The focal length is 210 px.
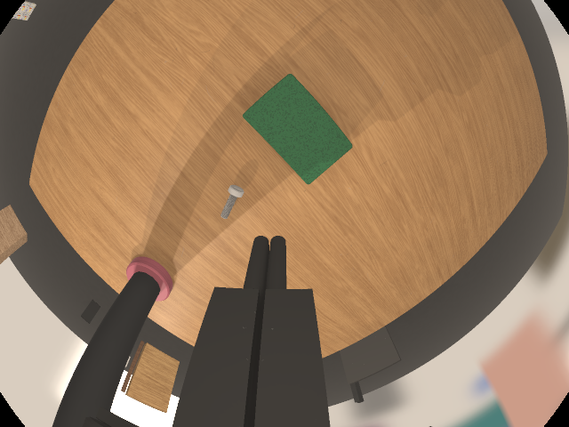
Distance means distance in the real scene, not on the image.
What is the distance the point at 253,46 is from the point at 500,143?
46.6 cm

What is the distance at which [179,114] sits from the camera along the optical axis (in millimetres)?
211

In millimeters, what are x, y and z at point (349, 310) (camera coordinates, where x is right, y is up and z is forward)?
(127, -187, 363)

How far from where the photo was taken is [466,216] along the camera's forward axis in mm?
295

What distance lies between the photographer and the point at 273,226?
279 mm

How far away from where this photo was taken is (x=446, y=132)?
232mm

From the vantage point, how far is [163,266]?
0.300 meters

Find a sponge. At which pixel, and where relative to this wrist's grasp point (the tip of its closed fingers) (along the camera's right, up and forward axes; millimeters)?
(298,128), offset (23, 108, 57)

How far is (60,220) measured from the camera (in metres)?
0.251

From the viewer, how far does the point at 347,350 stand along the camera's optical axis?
1200 millimetres

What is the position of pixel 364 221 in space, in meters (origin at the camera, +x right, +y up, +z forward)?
(0.114, -0.011, 0.284)

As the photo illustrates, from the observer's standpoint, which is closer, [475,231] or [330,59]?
[330,59]

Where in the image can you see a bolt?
(234, 195)

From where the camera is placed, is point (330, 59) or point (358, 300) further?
point (358, 300)

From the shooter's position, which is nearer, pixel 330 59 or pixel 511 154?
pixel 330 59

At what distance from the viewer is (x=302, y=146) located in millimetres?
204

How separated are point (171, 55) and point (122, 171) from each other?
0.171 metres

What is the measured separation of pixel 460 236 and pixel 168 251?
53.6 cm

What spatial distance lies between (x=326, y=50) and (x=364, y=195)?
193 millimetres
